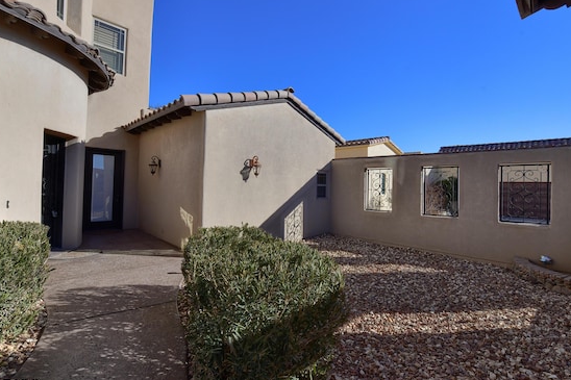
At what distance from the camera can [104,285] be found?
566 cm

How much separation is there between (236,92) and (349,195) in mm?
5537

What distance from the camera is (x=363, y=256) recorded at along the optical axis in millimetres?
8622

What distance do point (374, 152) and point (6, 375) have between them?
1938 cm

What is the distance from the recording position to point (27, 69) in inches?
206

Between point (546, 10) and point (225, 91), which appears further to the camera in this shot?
point (225, 91)

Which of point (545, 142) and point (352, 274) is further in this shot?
point (545, 142)

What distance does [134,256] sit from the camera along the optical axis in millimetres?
8032

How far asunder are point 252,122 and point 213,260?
21.0 feet

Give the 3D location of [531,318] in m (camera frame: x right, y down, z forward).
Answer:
(4.03, 2.09, 4.69)

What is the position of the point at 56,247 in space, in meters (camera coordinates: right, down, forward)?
(-6.09, 1.52, 8.36)

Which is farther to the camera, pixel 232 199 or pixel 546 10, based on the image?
pixel 232 199

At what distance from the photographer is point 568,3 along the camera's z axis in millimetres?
2973

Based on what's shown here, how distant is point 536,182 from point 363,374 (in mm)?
7800

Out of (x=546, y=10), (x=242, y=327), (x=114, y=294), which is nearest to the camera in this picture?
(x=242, y=327)

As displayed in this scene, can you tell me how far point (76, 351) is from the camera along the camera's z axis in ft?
11.4

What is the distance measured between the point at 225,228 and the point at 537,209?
8325mm

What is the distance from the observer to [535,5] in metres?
3.06

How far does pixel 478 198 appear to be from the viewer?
26.2 feet

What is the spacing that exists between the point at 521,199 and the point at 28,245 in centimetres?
1074

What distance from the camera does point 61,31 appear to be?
6.07m

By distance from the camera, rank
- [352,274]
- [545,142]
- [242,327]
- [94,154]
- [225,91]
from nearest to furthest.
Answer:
1. [242,327]
2. [352,274]
3. [225,91]
4. [94,154]
5. [545,142]

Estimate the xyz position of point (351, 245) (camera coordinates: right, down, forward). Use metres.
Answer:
(2.29, 1.88, 10.10)
